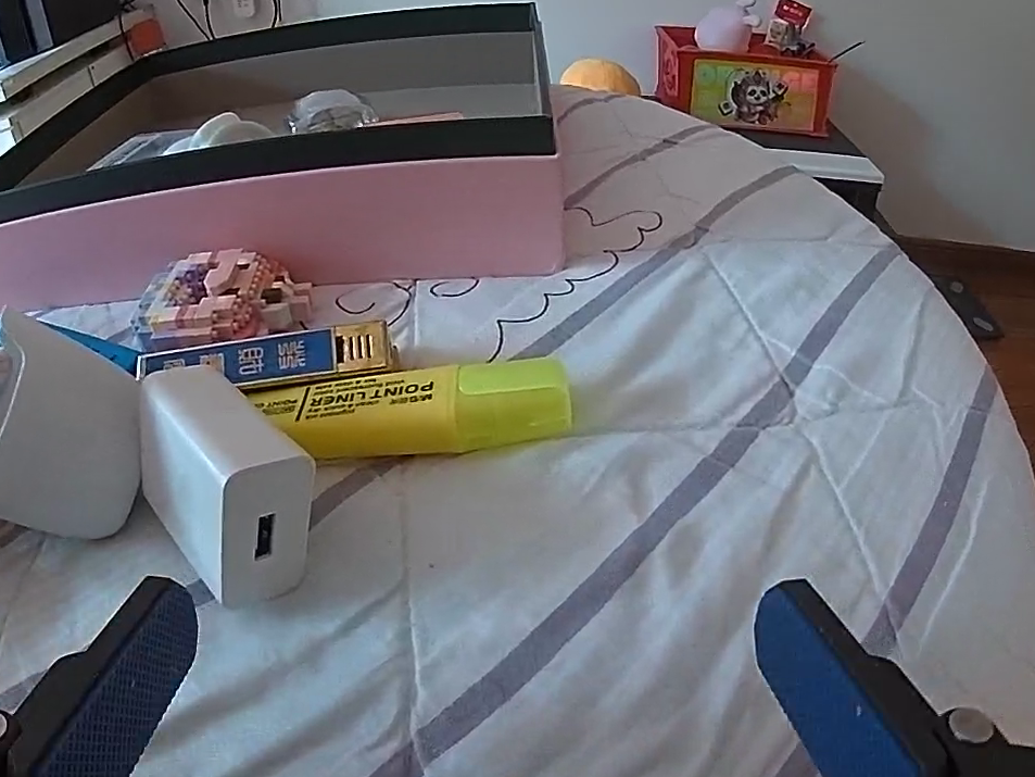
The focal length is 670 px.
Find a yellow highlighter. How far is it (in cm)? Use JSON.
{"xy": [418, 406], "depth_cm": 17.2}
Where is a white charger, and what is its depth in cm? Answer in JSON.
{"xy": [234, 477], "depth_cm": 12.8}
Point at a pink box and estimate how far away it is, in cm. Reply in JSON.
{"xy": [289, 205], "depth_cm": 22.5}
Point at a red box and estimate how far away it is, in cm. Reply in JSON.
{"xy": [745, 86], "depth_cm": 108.5}
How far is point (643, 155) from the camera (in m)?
0.307
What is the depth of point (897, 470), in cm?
15.4
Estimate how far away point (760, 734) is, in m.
0.111
